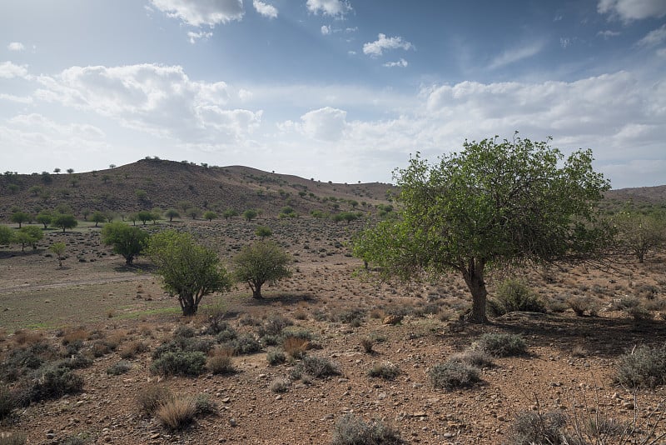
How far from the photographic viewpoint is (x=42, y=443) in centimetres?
706

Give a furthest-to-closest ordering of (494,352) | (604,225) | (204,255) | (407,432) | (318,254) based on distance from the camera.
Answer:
(318,254) > (204,255) > (604,225) > (494,352) > (407,432)

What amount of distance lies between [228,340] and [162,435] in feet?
23.5

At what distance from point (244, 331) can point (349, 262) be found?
1373 inches

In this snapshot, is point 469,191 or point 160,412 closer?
point 160,412

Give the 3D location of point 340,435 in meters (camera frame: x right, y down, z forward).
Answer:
(0.14, 3.87, 6.06)

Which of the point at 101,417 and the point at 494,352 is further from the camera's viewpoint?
the point at 494,352

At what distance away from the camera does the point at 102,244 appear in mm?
63094

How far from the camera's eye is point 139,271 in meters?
49.9

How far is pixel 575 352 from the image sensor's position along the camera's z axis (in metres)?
9.19

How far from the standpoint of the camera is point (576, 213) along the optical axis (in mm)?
11797

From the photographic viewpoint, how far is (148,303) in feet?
101

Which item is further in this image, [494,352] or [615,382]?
[494,352]

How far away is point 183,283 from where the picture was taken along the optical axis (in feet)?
77.8

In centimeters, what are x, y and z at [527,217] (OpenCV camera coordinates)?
(671, -16, 1152)

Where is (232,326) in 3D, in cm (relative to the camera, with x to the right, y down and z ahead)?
(-546, 564, 1816)

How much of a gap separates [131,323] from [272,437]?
19.1 m

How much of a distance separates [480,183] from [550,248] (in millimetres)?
3194

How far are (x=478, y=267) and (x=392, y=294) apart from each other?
15.4m

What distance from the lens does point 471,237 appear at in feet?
36.3

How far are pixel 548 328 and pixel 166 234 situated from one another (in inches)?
973

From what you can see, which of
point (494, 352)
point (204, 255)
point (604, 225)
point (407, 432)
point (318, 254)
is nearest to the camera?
point (407, 432)

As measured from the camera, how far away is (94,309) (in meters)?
28.5
